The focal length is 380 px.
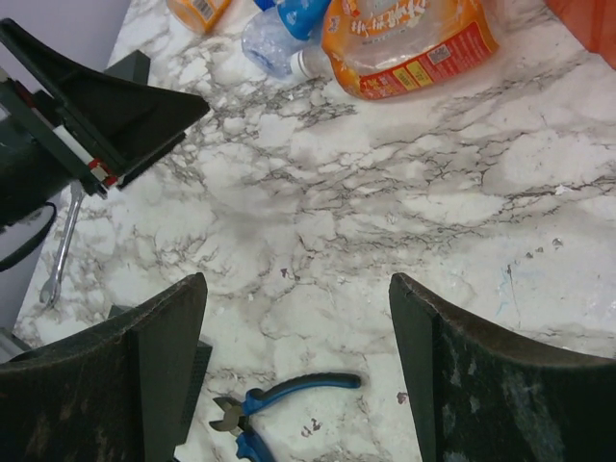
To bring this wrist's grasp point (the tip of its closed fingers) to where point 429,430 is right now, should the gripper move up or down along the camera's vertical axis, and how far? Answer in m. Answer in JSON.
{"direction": "down", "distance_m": 0.033}

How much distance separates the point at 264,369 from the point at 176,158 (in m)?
0.305

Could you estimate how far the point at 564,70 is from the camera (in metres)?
0.277

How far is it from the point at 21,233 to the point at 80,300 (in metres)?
0.230

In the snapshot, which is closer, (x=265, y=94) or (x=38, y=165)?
(x=38, y=165)

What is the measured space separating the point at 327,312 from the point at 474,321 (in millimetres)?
243

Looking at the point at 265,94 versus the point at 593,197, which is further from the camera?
the point at 265,94

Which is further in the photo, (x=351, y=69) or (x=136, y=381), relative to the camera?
(x=351, y=69)

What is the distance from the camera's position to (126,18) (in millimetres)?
696

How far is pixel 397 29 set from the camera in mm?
313

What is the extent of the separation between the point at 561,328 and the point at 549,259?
0.150ft

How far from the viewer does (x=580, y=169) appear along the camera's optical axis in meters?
0.256

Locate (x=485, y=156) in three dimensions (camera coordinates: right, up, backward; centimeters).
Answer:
(13.6, 6.0, -29.2)

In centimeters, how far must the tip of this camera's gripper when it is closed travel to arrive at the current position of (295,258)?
21.3

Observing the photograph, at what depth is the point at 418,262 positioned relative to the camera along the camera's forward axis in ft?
0.981

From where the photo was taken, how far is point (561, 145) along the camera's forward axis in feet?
0.873

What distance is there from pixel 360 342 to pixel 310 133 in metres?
0.214

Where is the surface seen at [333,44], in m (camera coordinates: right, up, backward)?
(0.020, 0.168, -0.333)

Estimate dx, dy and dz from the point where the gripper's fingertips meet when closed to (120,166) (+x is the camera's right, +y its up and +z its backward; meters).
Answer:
(-0.112, 0.061, -0.083)

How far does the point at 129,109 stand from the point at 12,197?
93 mm

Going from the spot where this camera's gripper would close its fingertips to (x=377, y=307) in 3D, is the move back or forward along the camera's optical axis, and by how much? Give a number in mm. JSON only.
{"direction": "forward", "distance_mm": 158}

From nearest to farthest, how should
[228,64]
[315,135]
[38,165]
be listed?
[38,165] < [315,135] < [228,64]

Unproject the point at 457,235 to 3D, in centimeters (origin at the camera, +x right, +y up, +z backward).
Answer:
(11.2, -0.1, -28.9)

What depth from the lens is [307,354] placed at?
33.0cm

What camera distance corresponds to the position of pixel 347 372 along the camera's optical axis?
307mm

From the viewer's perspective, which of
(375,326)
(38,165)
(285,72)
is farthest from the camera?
(285,72)

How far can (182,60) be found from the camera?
55.7 cm
